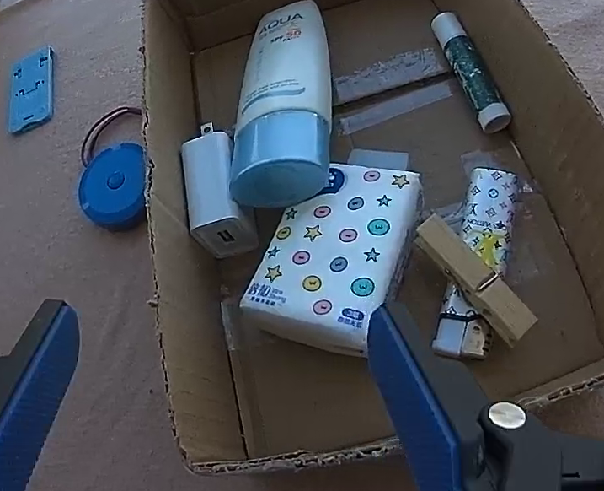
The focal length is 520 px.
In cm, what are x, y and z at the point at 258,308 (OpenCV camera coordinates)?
(-1.6, 2.4, 19.7)

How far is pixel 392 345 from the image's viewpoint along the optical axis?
4.09 inches

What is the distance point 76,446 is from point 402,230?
17.9cm

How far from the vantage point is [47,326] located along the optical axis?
0.098 meters

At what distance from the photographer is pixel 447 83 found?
259 mm

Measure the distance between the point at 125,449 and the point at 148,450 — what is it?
0.039 feet

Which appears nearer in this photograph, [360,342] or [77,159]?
[360,342]

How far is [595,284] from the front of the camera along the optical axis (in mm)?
191

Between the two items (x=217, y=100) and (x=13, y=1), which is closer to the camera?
(x=217, y=100)

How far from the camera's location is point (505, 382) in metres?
0.195

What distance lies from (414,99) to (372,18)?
0.067 metres

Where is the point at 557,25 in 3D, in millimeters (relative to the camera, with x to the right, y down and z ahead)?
(158, -123, 265)

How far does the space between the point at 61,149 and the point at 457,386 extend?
296 millimetres

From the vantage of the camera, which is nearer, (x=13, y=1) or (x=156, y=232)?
(x=156, y=232)

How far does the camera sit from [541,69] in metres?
0.196

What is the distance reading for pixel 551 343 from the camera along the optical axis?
0.196 m

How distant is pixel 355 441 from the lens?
20.0 centimetres

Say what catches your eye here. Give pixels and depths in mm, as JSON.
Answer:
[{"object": "sunscreen tube", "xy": [286, 103], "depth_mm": 216}, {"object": "clothespin", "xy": [476, 280], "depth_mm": 189}, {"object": "glue stick", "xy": [472, 73], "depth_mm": 239}, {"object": "white charger", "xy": [215, 196], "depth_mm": 218}, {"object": "cardboard box", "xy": [581, 111], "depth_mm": 177}, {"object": "tissue pack", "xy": [337, 255], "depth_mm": 197}]
